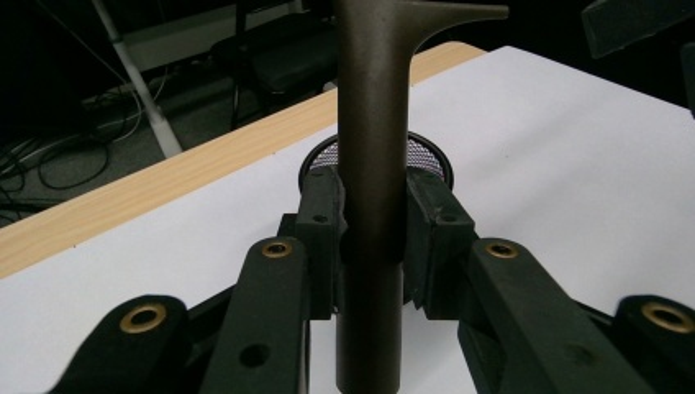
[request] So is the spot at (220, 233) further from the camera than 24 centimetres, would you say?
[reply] Yep
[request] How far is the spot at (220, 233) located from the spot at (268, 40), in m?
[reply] About 0.951 metres
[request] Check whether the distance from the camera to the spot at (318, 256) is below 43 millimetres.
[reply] Nope
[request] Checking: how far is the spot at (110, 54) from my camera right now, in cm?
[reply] About 148.5 centimetres
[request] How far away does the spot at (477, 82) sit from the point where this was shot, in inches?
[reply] About 17.9 inches
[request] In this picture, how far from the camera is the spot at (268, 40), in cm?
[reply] About 109.9 centimetres
